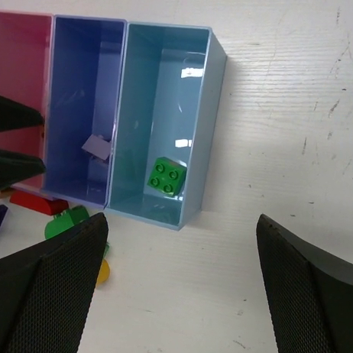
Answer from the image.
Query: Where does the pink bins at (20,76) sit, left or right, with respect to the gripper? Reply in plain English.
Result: With respect to the fingers, the pink bins at (20,76) is located on the left.
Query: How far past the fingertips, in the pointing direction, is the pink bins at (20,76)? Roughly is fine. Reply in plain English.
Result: The gripper's remaining advance to be level with the pink bins at (20,76) is 0.22 m.
